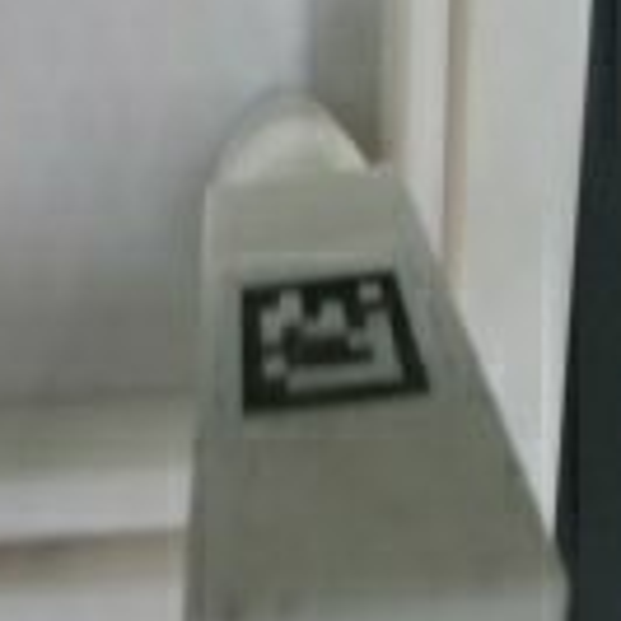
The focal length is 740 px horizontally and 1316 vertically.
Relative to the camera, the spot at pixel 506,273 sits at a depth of 5.4 in.
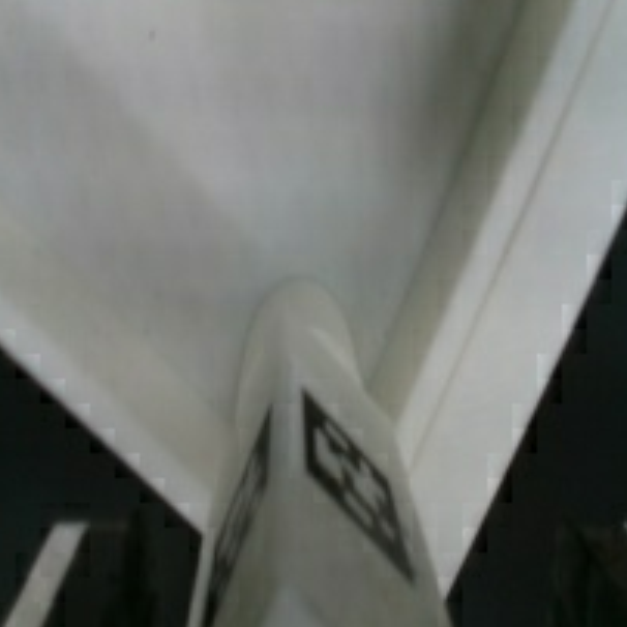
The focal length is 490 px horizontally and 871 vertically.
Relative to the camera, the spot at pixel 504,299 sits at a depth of 4.7 in.
